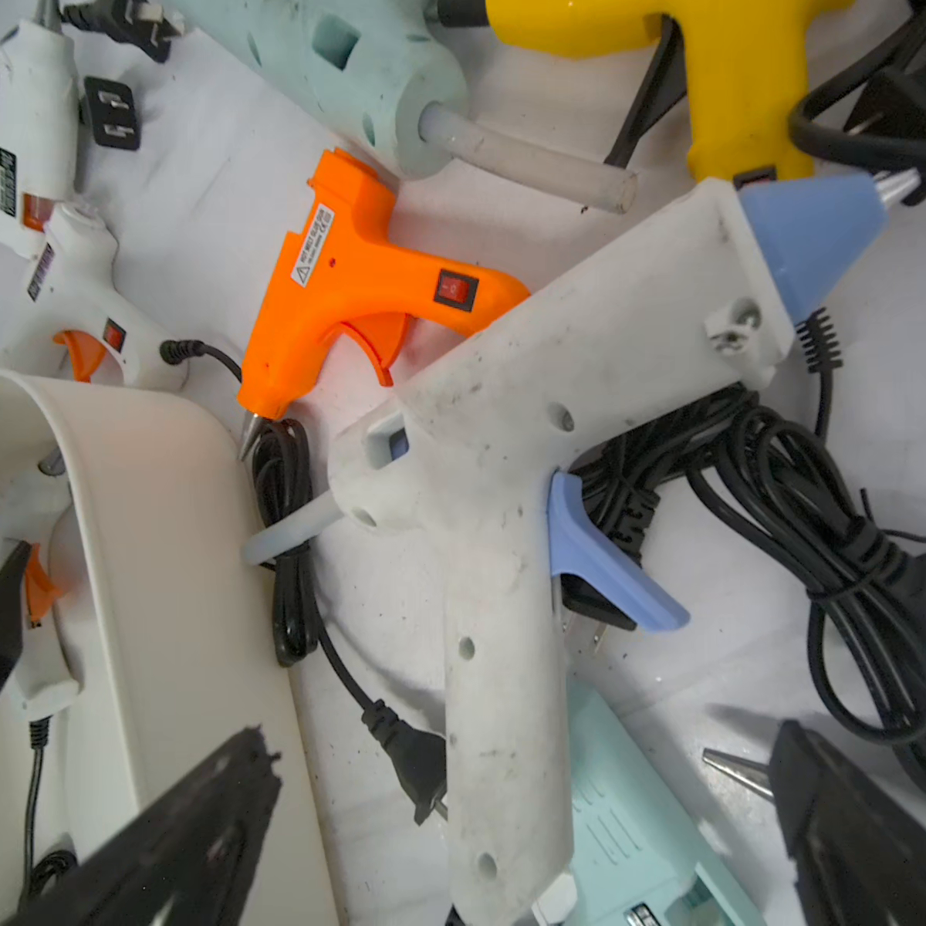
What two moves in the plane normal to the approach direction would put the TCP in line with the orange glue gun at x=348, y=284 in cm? left by 6.9 cm and up by 5.7 cm
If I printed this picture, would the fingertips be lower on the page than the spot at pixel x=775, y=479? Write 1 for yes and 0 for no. 1
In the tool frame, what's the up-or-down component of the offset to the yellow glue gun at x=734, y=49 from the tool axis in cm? up by 11.7 cm
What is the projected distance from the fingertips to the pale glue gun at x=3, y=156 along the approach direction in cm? 23.0 cm
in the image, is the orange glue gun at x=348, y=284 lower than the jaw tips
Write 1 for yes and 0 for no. 0
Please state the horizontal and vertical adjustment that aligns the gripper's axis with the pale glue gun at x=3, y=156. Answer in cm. left by 26.6 cm and up by 10.0 cm
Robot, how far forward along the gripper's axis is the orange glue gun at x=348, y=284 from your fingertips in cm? 13.4 cm
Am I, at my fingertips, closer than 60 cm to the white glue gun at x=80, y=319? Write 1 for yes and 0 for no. 1
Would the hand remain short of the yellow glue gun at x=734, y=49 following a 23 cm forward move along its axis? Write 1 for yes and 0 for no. 0
